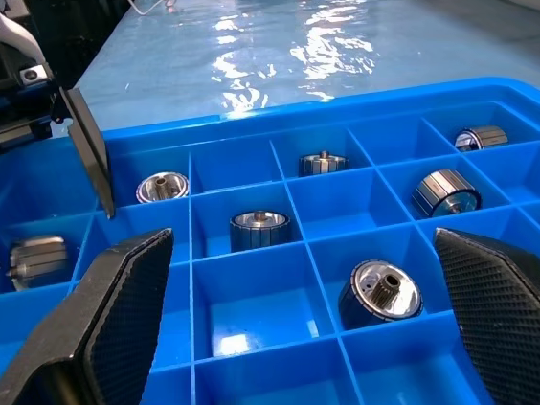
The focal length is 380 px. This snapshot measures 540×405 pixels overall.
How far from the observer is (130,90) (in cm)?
44.8

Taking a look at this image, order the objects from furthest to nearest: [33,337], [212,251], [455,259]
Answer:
1. [212,251]
2. [455,259]
3. [33,337]

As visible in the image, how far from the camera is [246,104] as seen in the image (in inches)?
15.47

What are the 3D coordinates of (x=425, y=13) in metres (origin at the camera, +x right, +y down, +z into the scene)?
(0.251, -0.305, 0.608)

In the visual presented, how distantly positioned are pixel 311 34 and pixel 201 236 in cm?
45.3

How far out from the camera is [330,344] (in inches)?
5.42

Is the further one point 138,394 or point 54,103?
point 54,103

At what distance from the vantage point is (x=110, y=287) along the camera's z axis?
0.220 feet

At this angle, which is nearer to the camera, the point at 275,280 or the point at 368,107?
the point at 275,280

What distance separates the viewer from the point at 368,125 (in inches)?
9.81

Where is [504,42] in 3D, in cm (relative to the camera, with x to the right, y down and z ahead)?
(29.7, -20.3, 48.1)

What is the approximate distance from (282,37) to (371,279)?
481mm

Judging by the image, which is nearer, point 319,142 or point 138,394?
point 138,394

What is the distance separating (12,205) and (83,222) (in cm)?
5.6

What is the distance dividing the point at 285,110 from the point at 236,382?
0.16m

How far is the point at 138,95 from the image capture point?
0.43m

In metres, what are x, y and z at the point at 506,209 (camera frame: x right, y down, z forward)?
(0.116, 0.003, 0.186)

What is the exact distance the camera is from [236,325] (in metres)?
0.18

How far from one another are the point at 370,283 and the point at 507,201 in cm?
8.9

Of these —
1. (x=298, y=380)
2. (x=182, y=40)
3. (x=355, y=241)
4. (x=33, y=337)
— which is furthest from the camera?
(x=182, y=40)

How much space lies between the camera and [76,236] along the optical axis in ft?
0.67

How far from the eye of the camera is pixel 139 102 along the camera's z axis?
1.363 feet

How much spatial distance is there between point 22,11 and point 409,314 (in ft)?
0.84
